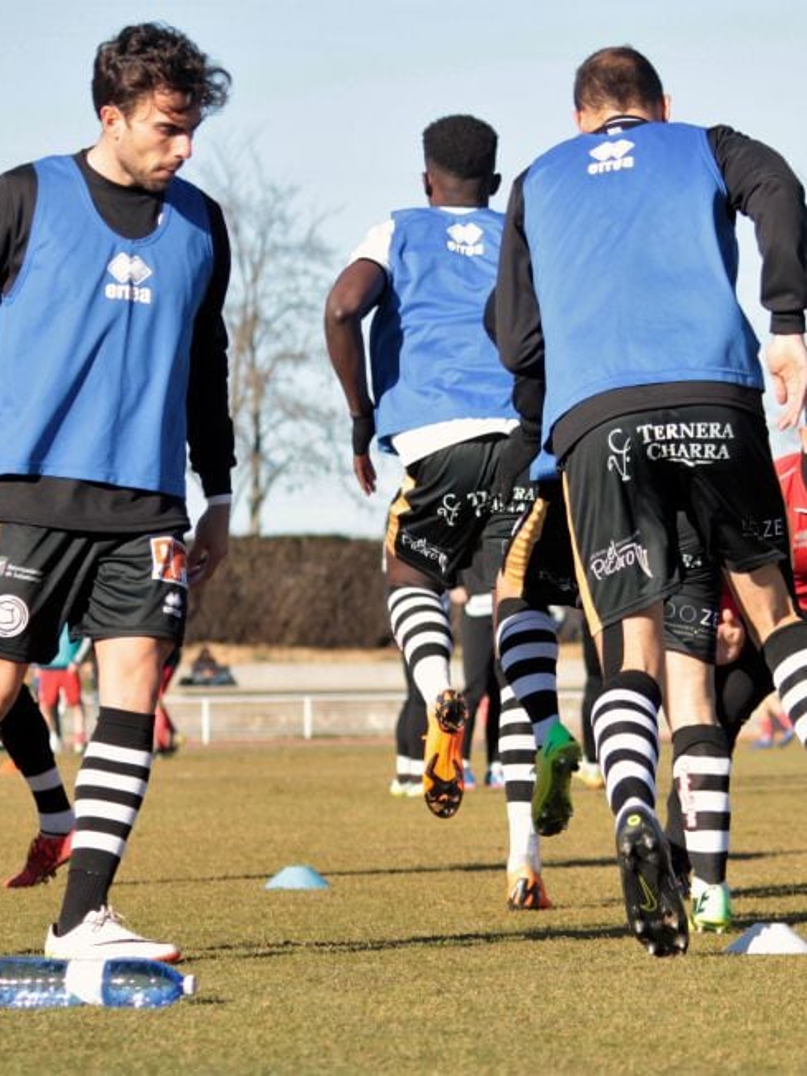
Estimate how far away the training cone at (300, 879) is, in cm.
1628.1
